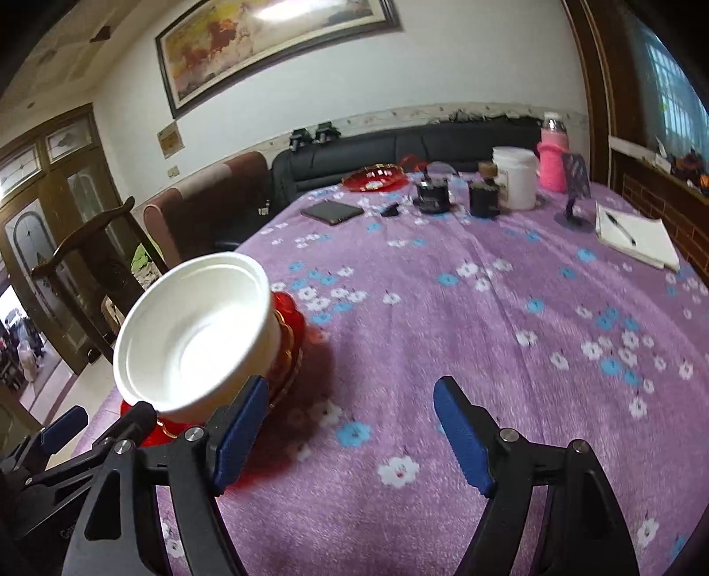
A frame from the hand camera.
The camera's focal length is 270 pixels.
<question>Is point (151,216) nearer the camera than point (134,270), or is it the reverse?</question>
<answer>Point (151,216).</answer>
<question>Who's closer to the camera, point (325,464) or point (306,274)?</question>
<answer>Point (325,464).</answer>
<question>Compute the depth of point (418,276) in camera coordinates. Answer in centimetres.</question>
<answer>31.4 centimeters.</answer>
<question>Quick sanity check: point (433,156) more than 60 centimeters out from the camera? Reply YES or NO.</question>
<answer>YES.</answer>
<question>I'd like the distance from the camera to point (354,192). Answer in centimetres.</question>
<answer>62.6 centimeters.</answer>
